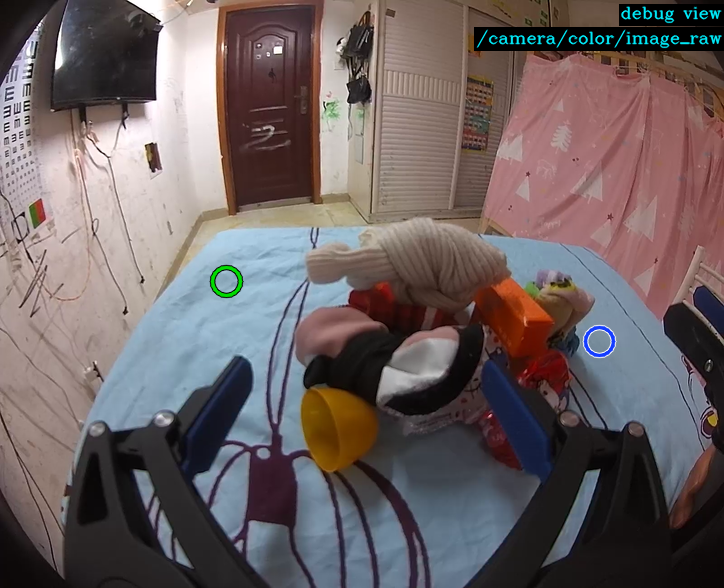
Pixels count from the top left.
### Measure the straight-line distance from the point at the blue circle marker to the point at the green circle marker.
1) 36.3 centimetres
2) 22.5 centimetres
1) 36.3 centimetres

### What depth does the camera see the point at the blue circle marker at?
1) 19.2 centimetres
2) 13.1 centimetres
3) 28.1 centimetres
1) 19.2 centimetres

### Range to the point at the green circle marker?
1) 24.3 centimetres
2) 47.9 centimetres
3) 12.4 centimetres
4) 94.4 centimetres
1) 24.3 centimetres

